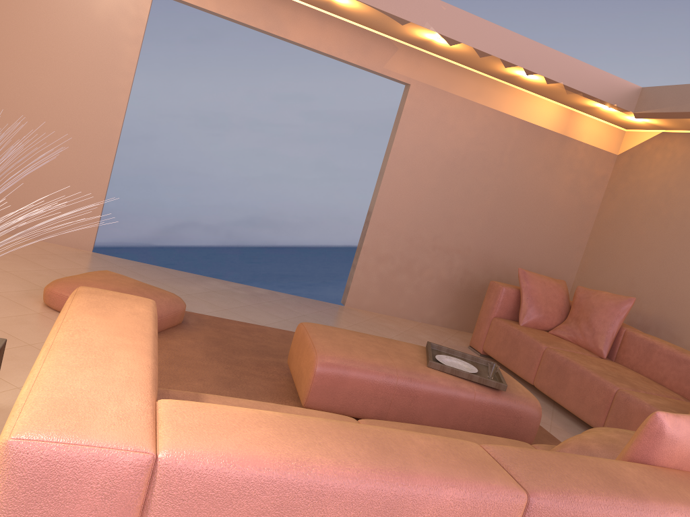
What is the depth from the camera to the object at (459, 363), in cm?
327.2
